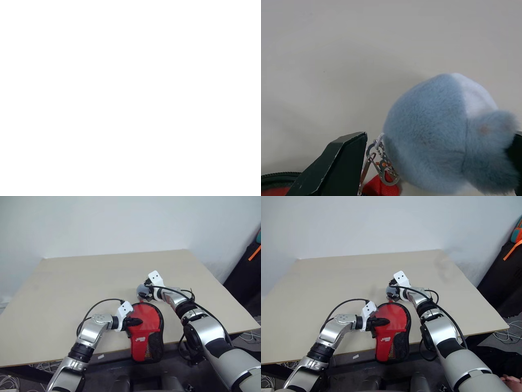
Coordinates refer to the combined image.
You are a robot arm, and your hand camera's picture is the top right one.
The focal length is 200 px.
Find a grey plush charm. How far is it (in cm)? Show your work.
Location: (446, 133)
Edge pixels: (384, 133), (515, 133)
Size in the image = 515 - 384 = 131 px
Physical size ≈ 6.2 cm
Distance = focal length · physical size / size in the image = 200 · 6.2 / 131 = 9.5 cm
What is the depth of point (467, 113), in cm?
8.9
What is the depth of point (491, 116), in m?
0.087
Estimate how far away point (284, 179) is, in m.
0.136
